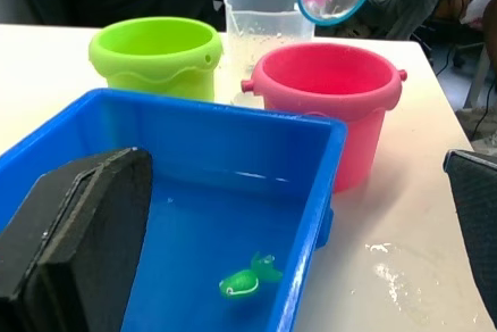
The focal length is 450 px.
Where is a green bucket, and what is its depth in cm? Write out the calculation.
Location: (133, 63)
Edge pixels: (89, 44), (217, 63)
Apparent size = √((217 - 89)² + (63 - 44)²) = 129 px
Actual size ≈ 10.8 cm
Distance = focal length · actual size / apparent size = 450 · 10.8 / 129 = 37.7 cm
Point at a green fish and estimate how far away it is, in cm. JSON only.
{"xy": [244, 283], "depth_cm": 25.0}
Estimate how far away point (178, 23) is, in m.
0.425
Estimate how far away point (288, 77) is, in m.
0.374
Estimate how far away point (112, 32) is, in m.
0.404
